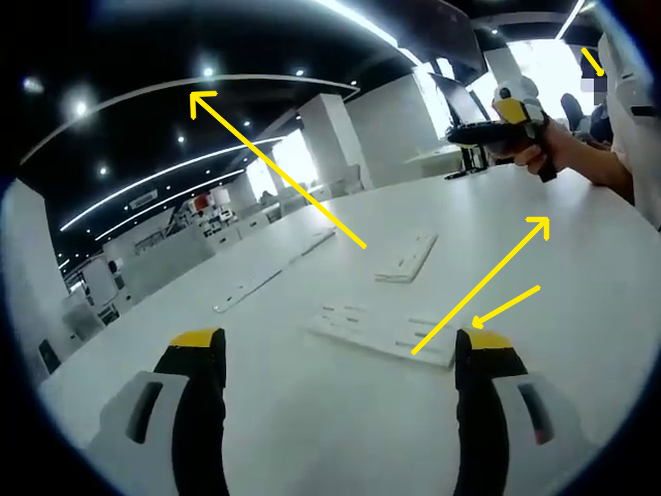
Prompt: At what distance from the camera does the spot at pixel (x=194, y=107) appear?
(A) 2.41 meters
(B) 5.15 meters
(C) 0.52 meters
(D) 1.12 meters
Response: A

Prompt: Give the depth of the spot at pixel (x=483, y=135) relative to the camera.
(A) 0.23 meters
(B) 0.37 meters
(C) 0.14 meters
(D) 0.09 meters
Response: A

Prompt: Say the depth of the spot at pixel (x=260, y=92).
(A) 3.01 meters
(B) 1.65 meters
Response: A

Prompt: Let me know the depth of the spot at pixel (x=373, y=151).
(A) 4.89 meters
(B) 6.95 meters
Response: A

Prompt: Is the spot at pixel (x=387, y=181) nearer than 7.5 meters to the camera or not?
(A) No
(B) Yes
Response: B

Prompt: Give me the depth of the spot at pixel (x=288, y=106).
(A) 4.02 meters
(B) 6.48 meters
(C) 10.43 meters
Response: A

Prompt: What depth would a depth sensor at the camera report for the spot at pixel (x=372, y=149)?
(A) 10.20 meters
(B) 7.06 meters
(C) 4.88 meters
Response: C

